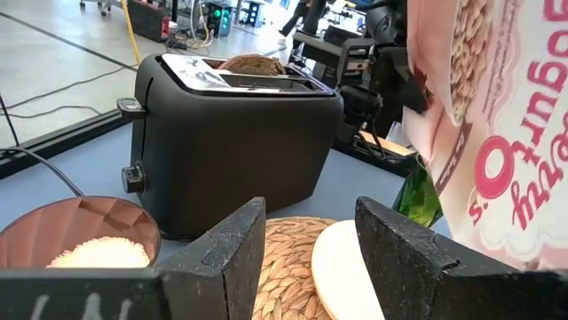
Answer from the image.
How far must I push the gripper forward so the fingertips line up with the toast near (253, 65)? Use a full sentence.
Along where the gripper points, the separation between its tips and the toast near (253, 65) is 272 mm.
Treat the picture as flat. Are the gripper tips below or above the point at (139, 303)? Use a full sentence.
The gripper tips appear above the point at (139, 303) in the picture.
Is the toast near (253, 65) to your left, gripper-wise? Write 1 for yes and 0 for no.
1
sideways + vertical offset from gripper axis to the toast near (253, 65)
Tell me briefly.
It's 52 mm left and 47 mm up.
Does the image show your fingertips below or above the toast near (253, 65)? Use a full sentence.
The fingertips appear below the toast near (253, 65) in the image.
